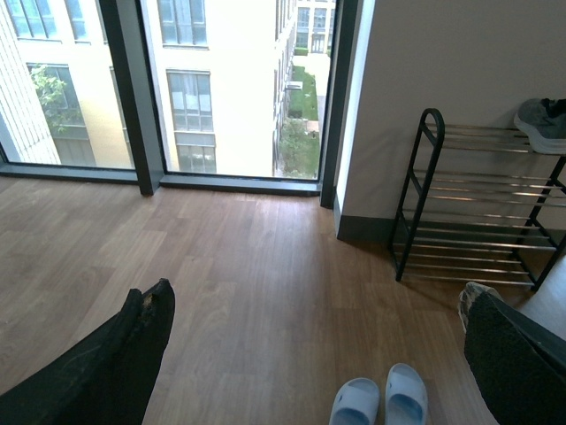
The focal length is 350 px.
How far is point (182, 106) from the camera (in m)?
1.52
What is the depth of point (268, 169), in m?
1.64
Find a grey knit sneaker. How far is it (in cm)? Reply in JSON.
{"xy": [545, 130], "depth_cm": 79.3}
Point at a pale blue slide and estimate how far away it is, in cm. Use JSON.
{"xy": [356, 402], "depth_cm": 73.8}
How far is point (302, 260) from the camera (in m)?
1.15
